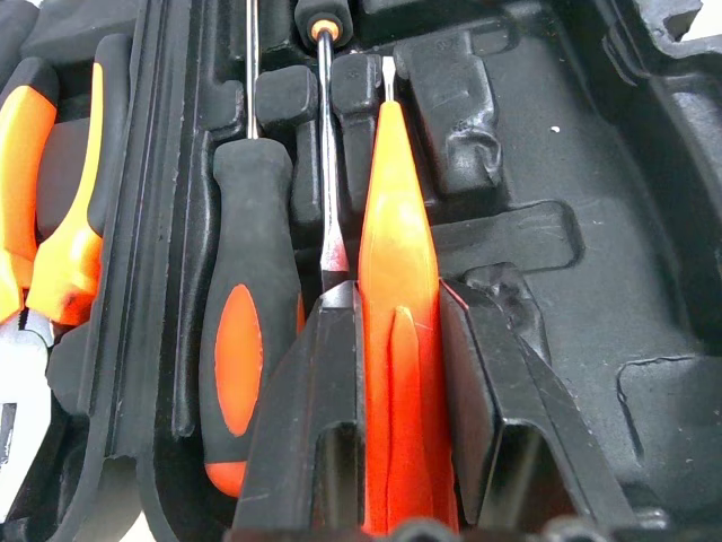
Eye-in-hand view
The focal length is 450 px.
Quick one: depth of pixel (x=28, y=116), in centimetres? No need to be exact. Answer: Roughly 14 cm.
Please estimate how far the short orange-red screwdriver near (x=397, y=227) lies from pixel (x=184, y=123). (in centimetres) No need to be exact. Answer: ~7 cm
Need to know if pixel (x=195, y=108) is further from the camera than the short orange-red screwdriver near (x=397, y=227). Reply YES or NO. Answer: YES
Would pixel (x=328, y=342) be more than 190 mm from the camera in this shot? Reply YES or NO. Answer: NO
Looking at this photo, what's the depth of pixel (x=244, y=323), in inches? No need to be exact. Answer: 4 in from the camera.
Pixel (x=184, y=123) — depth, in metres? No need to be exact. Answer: Maybe 0.12 m.
